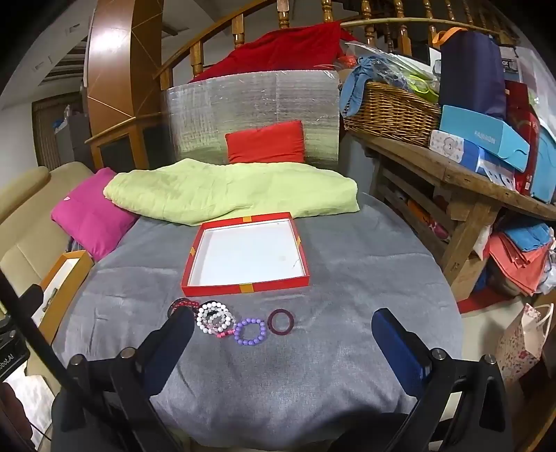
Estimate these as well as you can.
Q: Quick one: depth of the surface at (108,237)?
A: 56.7 cm
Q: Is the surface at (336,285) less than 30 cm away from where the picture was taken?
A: no
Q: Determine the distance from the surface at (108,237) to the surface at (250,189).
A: 53.6 cm
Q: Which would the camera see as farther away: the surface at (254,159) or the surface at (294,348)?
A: the surface at (254,159)
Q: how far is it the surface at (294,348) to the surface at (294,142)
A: 97.5 cm
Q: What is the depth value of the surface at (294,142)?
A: 100.8 cm
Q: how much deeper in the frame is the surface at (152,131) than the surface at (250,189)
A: 26.3 cm
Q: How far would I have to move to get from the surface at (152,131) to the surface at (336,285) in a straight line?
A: 124.1 cm
